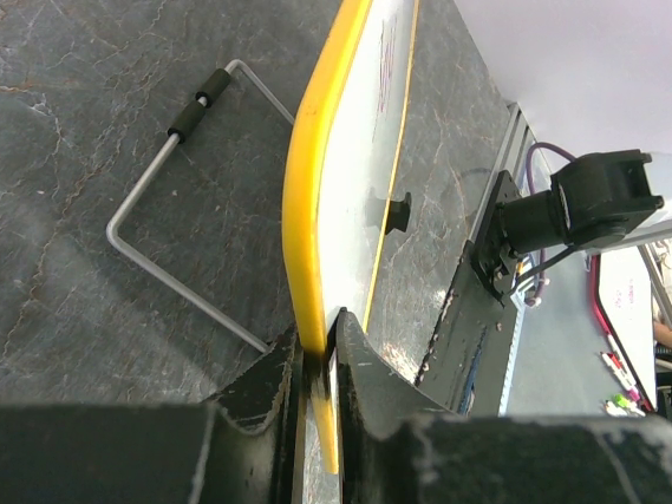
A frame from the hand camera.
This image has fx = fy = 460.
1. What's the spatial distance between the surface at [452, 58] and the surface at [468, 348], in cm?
Around 37.8 cm.
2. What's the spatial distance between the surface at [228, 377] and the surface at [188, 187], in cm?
Around 10.2 cm.
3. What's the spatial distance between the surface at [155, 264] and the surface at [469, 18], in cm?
Around 64.8 cm.
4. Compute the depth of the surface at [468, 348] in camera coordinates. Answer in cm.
It's 42.4 cm away.
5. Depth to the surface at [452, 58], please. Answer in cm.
Around 59.6 cm.
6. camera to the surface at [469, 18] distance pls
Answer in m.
The surface at [469, 18] sits about 0.686 m away.
